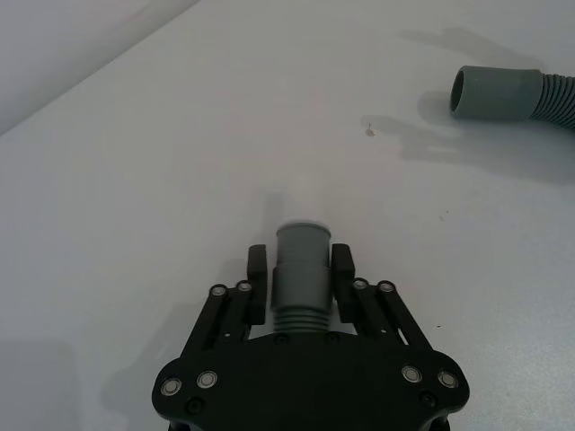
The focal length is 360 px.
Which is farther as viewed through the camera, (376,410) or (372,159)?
(372,159)

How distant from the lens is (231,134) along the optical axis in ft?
0.709

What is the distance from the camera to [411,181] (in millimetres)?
200

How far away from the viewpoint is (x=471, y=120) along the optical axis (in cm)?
22.0

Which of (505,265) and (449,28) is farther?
(449,28)

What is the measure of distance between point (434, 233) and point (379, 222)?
2.9cm

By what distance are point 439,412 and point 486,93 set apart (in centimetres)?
18.1

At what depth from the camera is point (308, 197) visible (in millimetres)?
195

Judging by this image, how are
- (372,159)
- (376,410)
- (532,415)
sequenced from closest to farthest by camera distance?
(376,410) < (532,415) < (372,159)

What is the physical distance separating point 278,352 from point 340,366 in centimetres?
1.8

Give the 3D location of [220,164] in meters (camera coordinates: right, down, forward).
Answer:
(-0.039, -0.030, 0.207)

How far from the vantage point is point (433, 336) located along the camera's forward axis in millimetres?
160

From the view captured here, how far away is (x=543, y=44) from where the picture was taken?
252 mm

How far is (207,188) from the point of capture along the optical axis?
200mm

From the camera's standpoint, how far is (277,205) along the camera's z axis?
19.2 cm

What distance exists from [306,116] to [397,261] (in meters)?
0.106

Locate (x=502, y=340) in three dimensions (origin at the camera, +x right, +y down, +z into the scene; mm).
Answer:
(98, 56, 159)

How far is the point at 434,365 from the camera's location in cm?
10.1

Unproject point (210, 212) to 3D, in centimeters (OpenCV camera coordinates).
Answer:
(-4.1, -0.2, 19.3)

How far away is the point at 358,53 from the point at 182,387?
0.789ft

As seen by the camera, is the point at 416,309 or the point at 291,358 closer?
the point at 291,358

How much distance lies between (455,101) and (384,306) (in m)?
0.153

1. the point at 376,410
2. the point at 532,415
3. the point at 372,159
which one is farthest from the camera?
the point at 372,159
